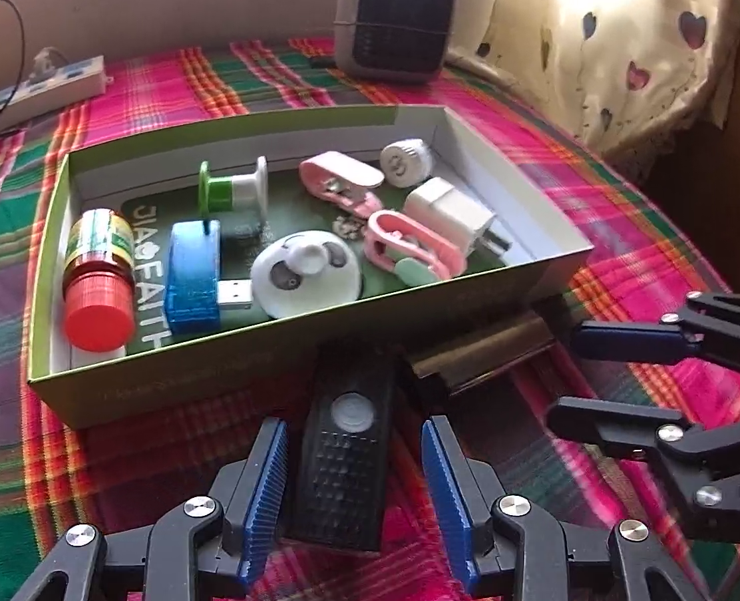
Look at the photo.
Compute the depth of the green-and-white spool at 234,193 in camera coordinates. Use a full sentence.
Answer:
Seen from the camera, the green-and-white spool at 234,193 lies at a depth of 17.7 cm.
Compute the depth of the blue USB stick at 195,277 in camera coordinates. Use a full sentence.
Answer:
Seen from the camera, the blue USB stick at 195,277 lies at a depth of 15.0 cm.
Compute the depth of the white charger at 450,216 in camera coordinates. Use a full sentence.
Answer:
Seen from the camera, the white charger at 450,216 lies at a depth of 19.7 cm.
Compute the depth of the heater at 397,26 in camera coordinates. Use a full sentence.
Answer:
Seen from the camera, the heater at 397,26 lies at a depth of 33.0 cm.
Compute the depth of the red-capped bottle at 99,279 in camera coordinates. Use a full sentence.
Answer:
Seen from the camera, the red-capped bottle at 99,279 lies at a depth of 12.4 cm.
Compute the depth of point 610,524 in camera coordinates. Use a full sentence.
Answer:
Seen from the camera, point 610,524 lies at a depth of 12.6 cm.
